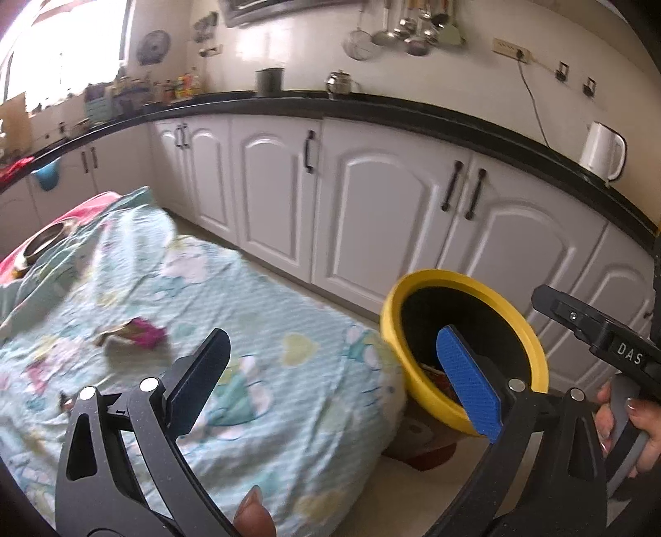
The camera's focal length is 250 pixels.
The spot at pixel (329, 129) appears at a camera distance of 610 mm.
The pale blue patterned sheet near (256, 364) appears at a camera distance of 195 mm.
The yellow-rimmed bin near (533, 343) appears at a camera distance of 287 mm.
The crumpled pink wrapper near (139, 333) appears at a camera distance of 175 mm.
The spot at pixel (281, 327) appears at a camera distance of 230 mm.
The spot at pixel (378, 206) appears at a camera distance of 654 mm.
